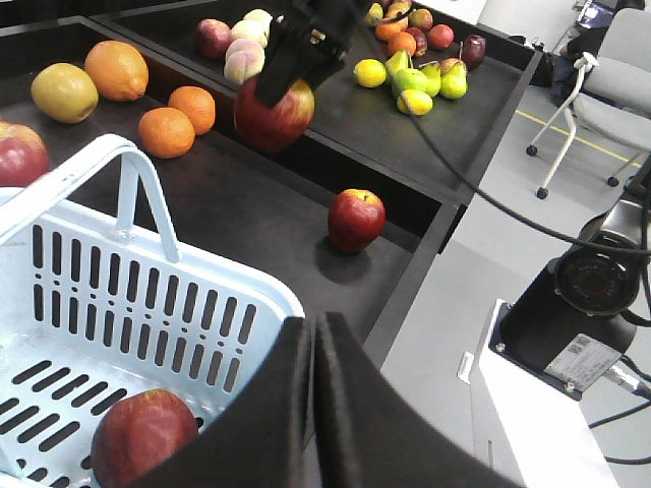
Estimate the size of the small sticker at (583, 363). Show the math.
Physical size ~ 4.1 cm
Endpoints: (566, 346), (597, 377)
Size in the image = sqrt((597 - 566)**2 + (377 - 346)**2) = 44 px
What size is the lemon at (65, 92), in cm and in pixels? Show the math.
Physical size ~ 7.7 cm
Endpoints: (45, 113), (85, 73)
Size in the image = sqrt((85 - 45)**2 + (113 - 73)**2) = 57 px
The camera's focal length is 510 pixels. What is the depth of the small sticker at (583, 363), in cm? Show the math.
Distance = focal length * physical size / size in the image = 510 * 4.1 / 44 = 47.5 cm
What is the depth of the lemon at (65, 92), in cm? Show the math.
Distance = focal length * physical size / size in the image = 510 * 7.7 / 57 = 68.9 cm
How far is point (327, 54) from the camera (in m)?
0.454
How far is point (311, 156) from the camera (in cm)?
78.8
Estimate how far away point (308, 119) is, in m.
0.540
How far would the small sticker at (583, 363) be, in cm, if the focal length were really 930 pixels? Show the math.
Distance = focal length * physical size / size in the image = 930 * 4.1 / 44 = 86.7 cm
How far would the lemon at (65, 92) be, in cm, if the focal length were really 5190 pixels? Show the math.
Distance = focal length * physical size / size in the image = 5190 * 7.7 / 57 = 701.1 cm
